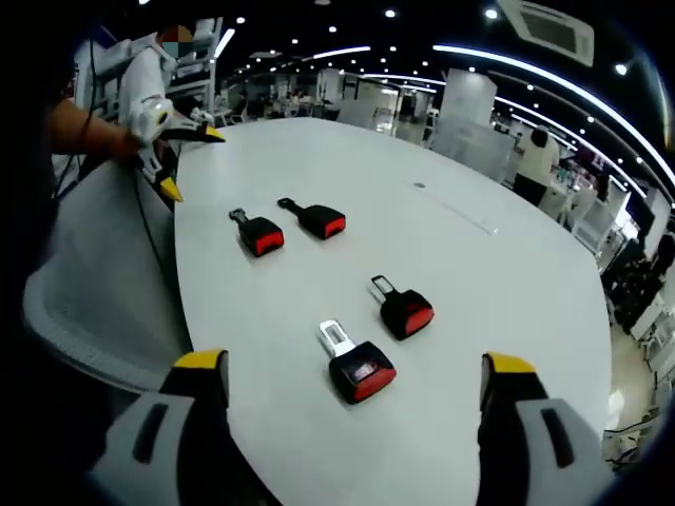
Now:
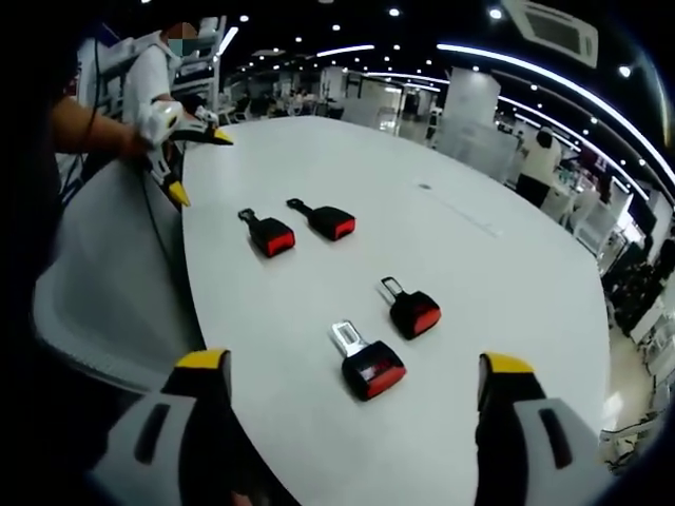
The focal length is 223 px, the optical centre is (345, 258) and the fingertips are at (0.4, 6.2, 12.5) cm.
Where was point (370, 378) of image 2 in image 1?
[359, 380]
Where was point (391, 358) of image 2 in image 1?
[380, 360]
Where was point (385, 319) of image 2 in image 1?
[375, 319]
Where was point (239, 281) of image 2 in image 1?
[228, 281]
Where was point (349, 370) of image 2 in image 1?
[336, 372]
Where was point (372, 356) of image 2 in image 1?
[360, 357]
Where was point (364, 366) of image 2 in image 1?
[351, 367]
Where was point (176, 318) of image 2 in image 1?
[169, 319]
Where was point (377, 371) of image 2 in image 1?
[365, 373]
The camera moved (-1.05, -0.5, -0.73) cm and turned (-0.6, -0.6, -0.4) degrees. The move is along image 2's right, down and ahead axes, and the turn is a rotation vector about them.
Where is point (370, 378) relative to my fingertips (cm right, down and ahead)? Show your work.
Match in image 1: (359, 380)
Lens distortion: too large to triangulate
Depth by eye ≈ 17.7 cm
Right of the camera ≈ 2.2 cm
Down from the camera ≈ 10.6 cm
Offset = (right, down, depth) - fingertips = (2.2, 10.6, 17.7) - (0.4, 6.2, 12.5) = (1.8, 4.4, 5.2) cm
Is that point where the fingertips would close? no
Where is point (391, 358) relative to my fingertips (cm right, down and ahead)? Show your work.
Match in image 1: (380, 360)
Lens distortion: small
Corrected for the turn = (380, 360) rotated by (0.6, 0.6, 0.4) degrees = (382, 358)
Disparity in x = 382 - 391 = -9 px, too small to triangulate
Depth by eye ≈ 19.2 cm
Right of the camera ≈ 4.3 cm
Down from the camera ≈ 9.5 cm
Offset = (right, down, depth) - fingertips = (4.3, 9.5, 19.2) - (0.4, 6.2, 12.5) = (3.9, 3.3, 6.7) cm
Is that point where the fingertips would close? no
